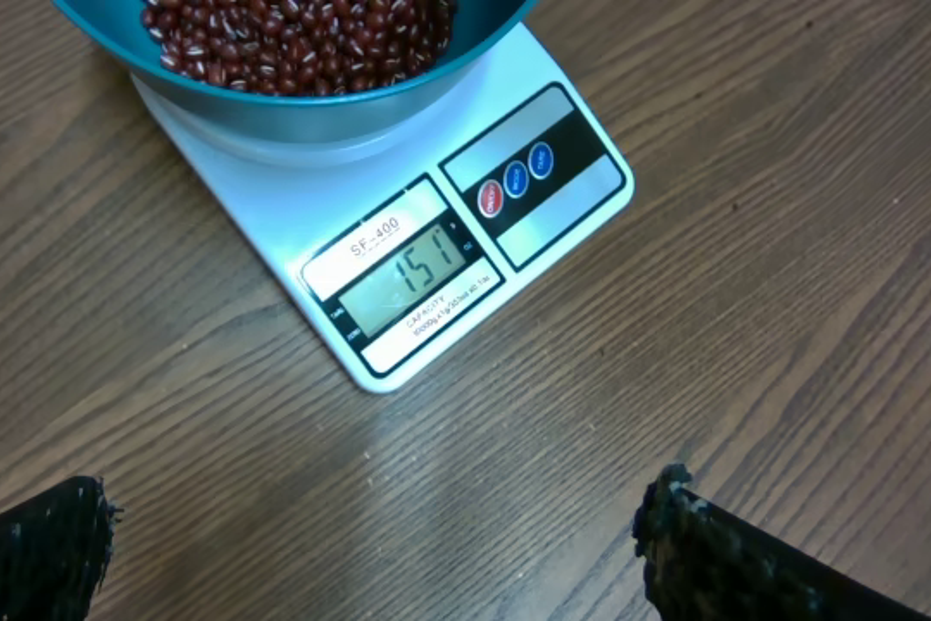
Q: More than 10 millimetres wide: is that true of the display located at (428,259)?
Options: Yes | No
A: Yes
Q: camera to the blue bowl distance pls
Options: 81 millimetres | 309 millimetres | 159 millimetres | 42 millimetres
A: 159 millimetres
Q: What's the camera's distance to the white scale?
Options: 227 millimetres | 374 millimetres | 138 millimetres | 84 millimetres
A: 227 millimetres
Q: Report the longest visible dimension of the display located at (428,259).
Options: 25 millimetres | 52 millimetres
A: 52 millimetres
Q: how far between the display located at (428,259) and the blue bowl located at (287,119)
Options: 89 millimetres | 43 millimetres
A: 89 millimetres
